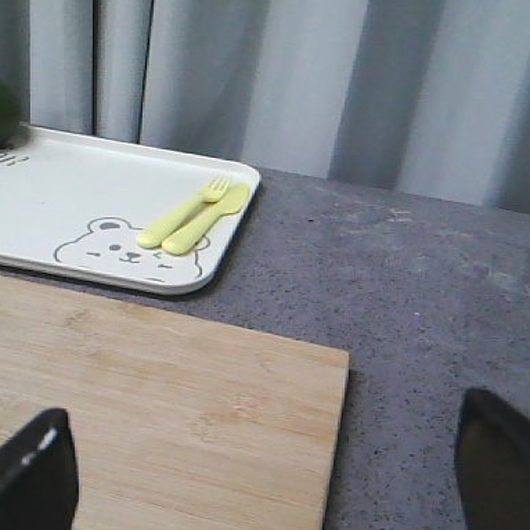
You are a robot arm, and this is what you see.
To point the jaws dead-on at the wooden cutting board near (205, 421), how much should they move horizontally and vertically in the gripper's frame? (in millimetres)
Move the gripper 33 millimetres left and 134 millimetres down.
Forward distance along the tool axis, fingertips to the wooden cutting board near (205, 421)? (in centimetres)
About 21.0 centimetres, forward only.
